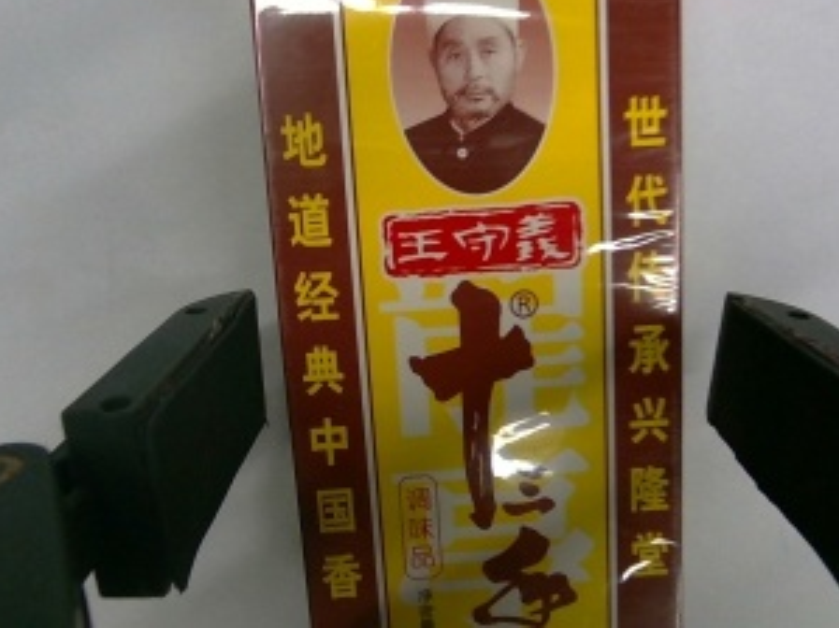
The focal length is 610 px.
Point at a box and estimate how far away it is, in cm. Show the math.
Location: (472, 74)
Edge pixels: (279, 291), (677, 291)
Size in pixels = 677 - 279 = 398 px
Real size: about 5.8 cm
Distance from the camera = focal length * real size / size in pixels = 610 * 5.8 / 398 = 8.9 cm
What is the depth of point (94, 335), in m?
0.115
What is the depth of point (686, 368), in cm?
11.7
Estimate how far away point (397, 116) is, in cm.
8.5
